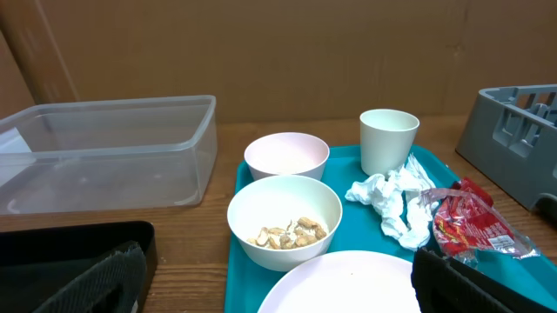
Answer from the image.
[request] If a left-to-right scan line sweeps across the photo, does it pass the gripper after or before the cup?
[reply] before
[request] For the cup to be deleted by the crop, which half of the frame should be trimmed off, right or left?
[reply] right
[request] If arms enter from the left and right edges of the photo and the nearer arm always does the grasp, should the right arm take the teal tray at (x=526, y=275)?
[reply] yes
